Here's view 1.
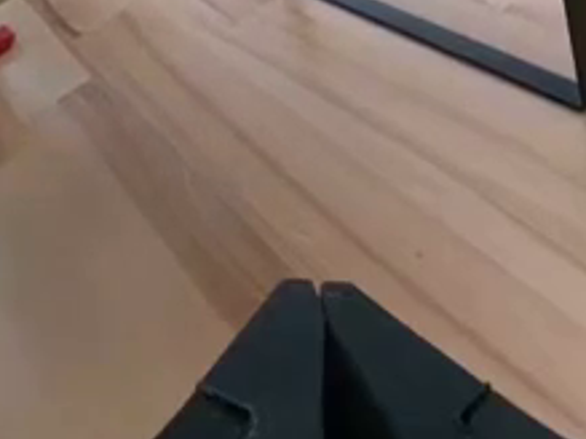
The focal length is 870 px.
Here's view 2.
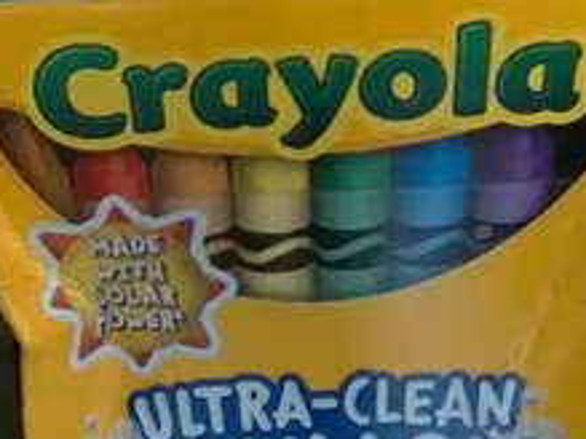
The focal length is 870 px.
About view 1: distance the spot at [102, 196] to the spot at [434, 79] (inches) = 5.3
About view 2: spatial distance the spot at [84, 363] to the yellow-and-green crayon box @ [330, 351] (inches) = 0.9
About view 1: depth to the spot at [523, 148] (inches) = 11.1
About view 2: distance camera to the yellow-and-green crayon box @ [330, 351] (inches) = 3.3
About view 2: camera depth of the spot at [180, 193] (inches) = 3.2
